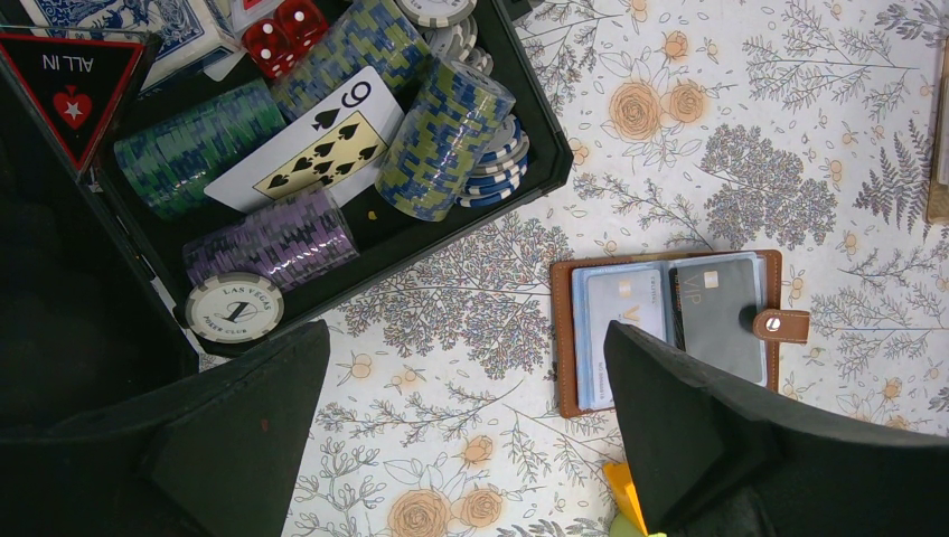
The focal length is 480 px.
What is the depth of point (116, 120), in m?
0.20
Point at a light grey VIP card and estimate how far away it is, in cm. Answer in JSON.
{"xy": [623, 295], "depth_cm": 31.9}
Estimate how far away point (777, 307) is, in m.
0.32
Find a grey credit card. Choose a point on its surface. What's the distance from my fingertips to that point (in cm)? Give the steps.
Where the fingertips would meet: pixel (469, 334), depth ≈ 14.9 cm
Grey credit card: pixel (716, 285), depth ≈ 32.1 cm
Forward = object depth − fingertip depth = 32.1 − 14.9 = 17.2 cm
Right of the fingertips ≈ 16.3 cm
Down from the fingertips ≈ -1.1 cm
Distance = √(forward² + right² + down²) = √(17.2² + 16.3² + (-1.1)²) = 23.7 cm
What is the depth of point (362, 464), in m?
0.29
